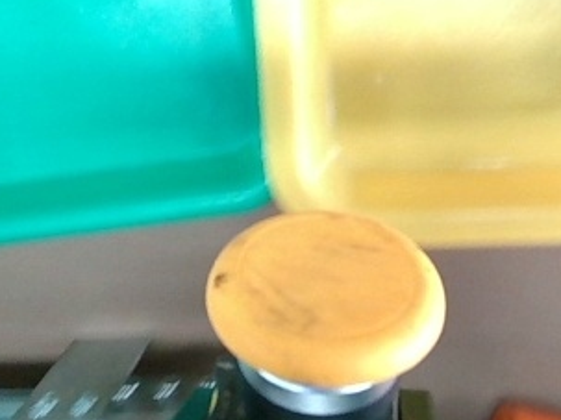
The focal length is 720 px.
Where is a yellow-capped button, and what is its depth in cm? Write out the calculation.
Position in the image: (324, 298)
Edge pixels: (206, 300), (443, 300)
Span in pixels = 443 − 206 = 237 px
Physical span ≈ 4.0 cm
Depth = focal length × physical span / span in pixels = 720 × 4.0 / 237 = 12.2 cm
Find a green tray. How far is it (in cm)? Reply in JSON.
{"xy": [8, 28], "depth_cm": 28.8}
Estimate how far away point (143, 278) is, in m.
0.315
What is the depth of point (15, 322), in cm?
32.0
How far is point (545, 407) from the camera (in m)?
0.330
